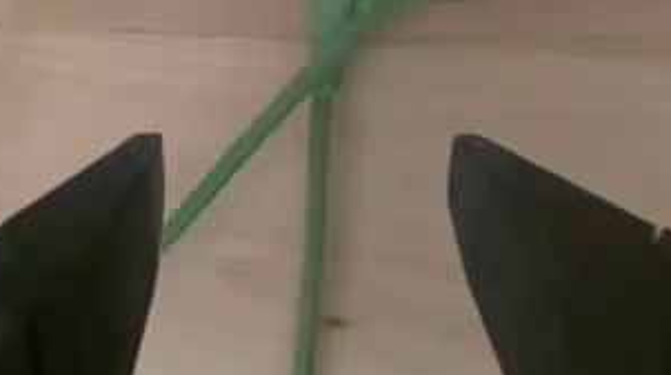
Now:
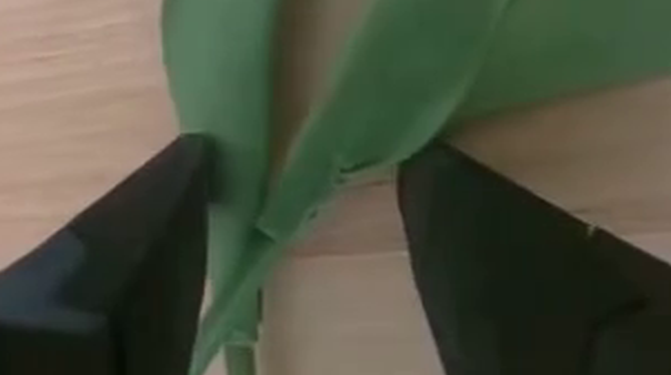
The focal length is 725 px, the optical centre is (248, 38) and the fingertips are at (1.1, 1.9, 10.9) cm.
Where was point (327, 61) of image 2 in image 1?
out of view
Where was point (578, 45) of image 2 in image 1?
out of view
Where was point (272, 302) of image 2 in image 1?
[351, 76]
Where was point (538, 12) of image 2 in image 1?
out of view
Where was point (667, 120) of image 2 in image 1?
out of view
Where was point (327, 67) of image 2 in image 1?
out of view
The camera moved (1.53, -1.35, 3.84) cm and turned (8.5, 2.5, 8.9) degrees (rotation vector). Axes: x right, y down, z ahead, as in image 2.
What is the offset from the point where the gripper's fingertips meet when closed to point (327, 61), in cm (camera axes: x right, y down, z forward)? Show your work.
Match in image 1: out of view, so can't triangulate
Depth by eye ≈ 9.9 cm
Right of the camera = (x − centre x) × depth / focal length = (327 − 248) × 9.9 / 725 = 1.1 cm
Down from the camera = (y − centre y) × depth / focal length = (61 − 38) × 9.9 / 725 = 0.3 cm
Offset = (right, down, depth) − fingertips = (1.1, 0.3, 9.9) − (1.1, 1.9, 10.9) = (0.0, -1.6, -1.0) cm
Is that point where the fingertips would close? maybe
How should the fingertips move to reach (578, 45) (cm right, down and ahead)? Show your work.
Match in image 1: out of view, so can't triangulate
Depth by eye ≈ 9.0 cm
Right of the camera = (x − centre x) × depth / focal length = (578 − 248) × 9.0 / 725 = 4.1 cm
Down from the camera = (y − centre y) × depth / focal length = (45 − 38) × 9.0 / 725 = 0.1 cm
Offset = (right, down, depth) − fingertips = (4.1, 0.1, 9.0) − (1.1, 1.9, 10.9) = (3.0, -1.8, -1.9) cm
Is that point where the fingertips would close? no
